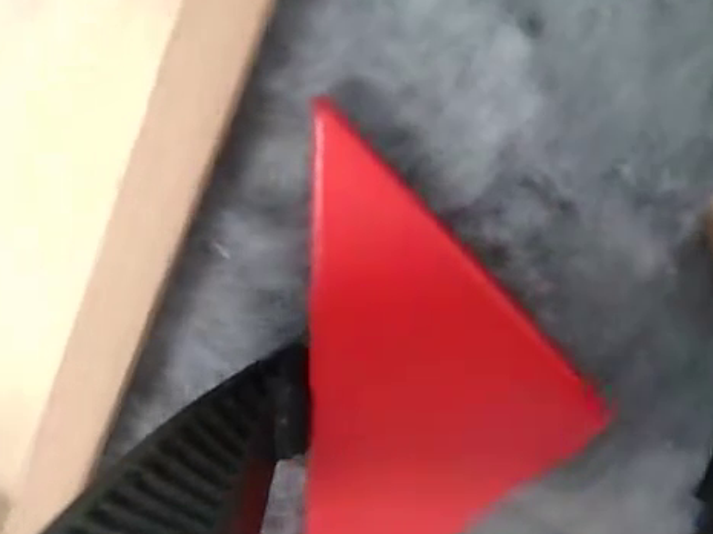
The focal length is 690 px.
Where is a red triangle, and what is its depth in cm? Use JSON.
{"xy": [445, 401], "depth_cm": 11.0}
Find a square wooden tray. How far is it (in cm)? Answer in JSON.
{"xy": [54, 46], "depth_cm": 9.7}
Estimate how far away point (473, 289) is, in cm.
10.2
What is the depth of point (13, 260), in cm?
10.9
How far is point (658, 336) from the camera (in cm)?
11.4
